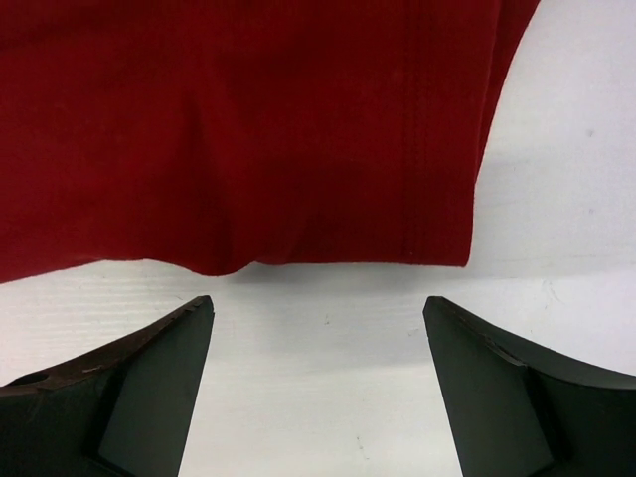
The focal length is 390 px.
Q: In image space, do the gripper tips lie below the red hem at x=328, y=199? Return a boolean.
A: true
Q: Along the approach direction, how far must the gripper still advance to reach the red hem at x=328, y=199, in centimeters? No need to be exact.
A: 2 cm
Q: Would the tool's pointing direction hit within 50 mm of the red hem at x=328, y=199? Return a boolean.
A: true
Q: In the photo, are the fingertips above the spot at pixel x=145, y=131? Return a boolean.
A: false
